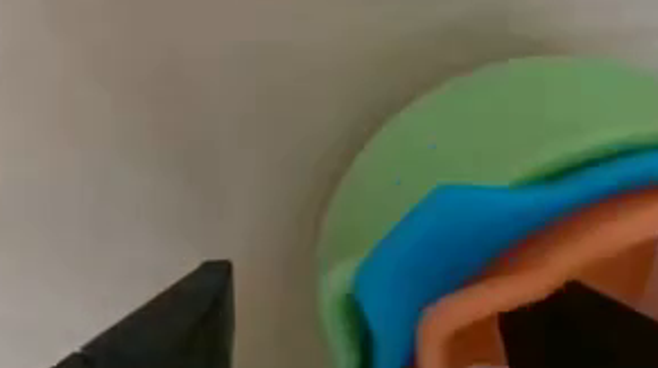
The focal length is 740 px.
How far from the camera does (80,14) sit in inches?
3.86

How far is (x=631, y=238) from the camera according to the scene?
0.263 feet

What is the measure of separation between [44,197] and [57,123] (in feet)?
0.043

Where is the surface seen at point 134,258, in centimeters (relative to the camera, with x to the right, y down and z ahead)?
(-3.2, 1.2, 11.9)

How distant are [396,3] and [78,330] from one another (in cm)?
7.6

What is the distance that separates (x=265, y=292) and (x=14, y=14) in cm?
6.1

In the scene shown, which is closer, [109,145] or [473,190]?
[473,190]

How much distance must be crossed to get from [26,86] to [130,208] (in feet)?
0.081

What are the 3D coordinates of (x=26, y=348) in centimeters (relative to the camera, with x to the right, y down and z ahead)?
(-5.3, 2.9, 12.5)

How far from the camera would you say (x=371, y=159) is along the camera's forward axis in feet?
0.365

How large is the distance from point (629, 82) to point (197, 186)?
66mm

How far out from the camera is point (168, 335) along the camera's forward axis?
7.8cm

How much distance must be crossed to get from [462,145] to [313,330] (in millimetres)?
53

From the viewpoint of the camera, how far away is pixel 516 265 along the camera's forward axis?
0.268 feet

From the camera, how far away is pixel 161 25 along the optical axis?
0.101 meters

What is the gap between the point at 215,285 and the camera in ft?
0.308

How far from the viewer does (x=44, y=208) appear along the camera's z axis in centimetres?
11.2

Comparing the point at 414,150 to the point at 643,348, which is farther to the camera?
the point at 414,150

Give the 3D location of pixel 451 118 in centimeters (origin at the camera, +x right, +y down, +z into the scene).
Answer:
(1.7, -0.9, 10.2)

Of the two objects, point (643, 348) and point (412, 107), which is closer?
point (643, 348)

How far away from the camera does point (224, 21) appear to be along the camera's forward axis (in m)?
0.102
